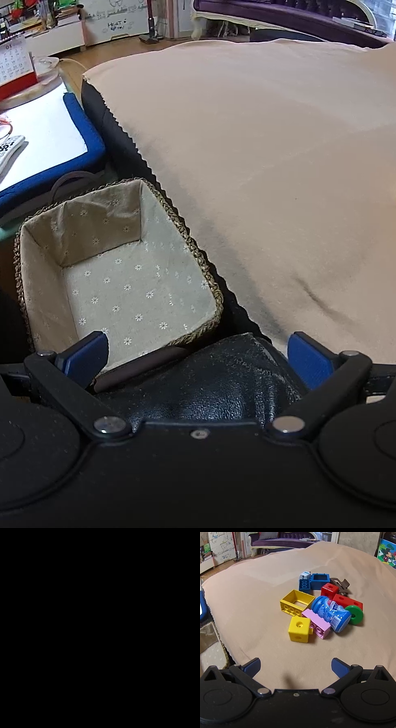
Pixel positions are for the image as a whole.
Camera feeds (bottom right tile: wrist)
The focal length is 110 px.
<question>Planning a pinch grasp on the yellow cube near 299,630: how wide is it in cm? Return JSON.</question>
<answer>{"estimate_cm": 4.6}</answer>
<question>What is the true 3D distance from the blue candy jar near 331,614 to the yellow cube near 299,630 in cm? Return JSON.</question>
<answer>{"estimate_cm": 6.8}</answer>
